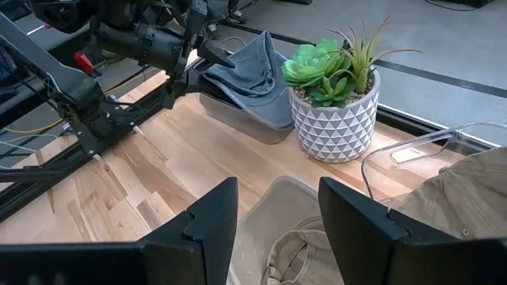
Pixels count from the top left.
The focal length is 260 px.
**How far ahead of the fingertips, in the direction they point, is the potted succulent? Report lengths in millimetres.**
261 millimeters.

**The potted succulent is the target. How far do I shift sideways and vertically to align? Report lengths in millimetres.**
89 millimeters right and 18 millimeters up.

